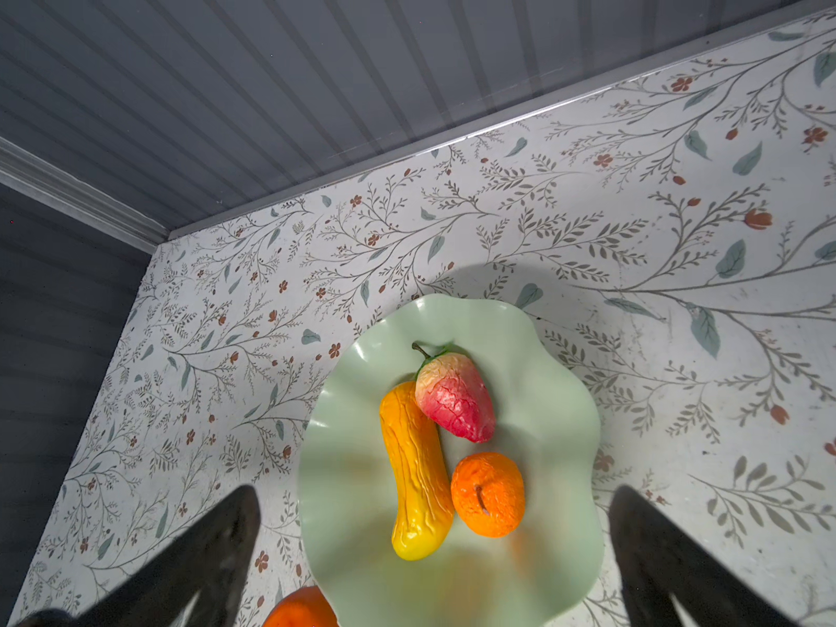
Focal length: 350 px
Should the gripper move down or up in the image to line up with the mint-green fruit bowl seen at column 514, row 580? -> down
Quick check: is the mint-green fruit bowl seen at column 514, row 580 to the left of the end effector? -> no
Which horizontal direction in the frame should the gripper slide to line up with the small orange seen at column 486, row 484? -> right
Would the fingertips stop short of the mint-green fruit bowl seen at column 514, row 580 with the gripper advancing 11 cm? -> no
